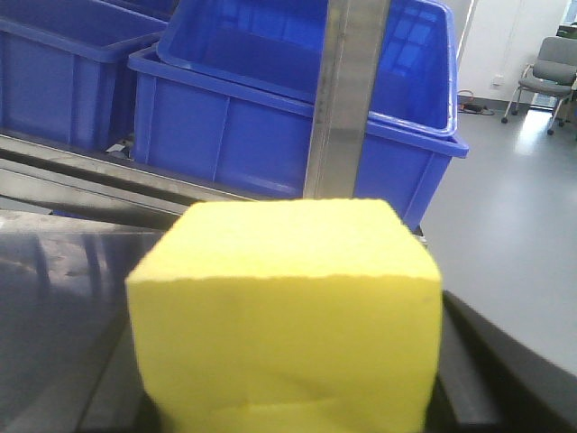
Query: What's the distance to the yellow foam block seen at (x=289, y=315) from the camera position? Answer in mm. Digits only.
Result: 75
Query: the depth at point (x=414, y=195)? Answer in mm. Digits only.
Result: 644
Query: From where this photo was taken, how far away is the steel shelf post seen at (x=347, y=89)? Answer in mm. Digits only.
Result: 507
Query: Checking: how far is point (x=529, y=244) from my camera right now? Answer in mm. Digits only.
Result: 2252
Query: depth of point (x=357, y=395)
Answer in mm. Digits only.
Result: 83
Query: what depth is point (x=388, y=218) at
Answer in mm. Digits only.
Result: 97
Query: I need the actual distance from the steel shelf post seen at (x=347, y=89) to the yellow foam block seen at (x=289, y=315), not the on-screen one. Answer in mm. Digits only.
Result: 461
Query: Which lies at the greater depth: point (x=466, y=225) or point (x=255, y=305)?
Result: point (x=466, y=225)
